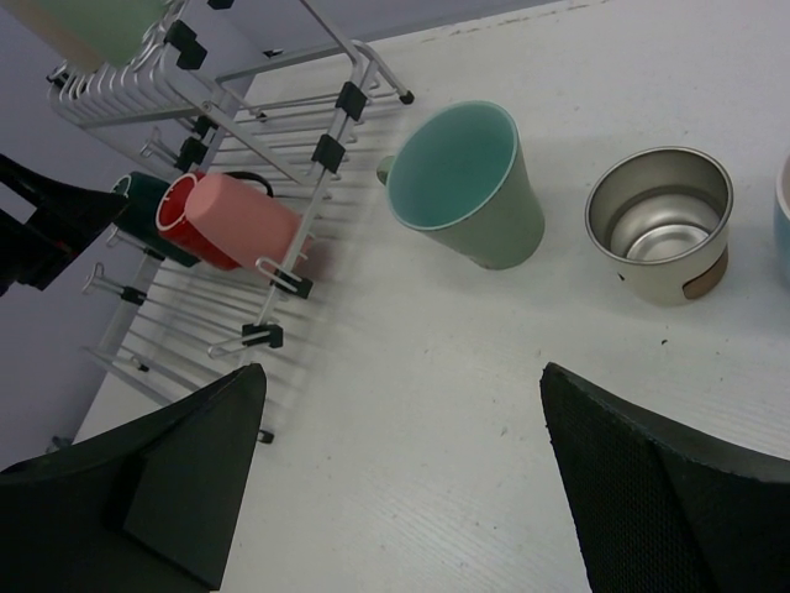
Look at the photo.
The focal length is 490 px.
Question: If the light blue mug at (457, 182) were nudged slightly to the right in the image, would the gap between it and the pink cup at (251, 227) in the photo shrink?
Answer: no

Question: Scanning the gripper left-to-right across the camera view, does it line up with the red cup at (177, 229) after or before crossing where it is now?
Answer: before

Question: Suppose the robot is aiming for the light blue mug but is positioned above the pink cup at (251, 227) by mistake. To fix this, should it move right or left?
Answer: right

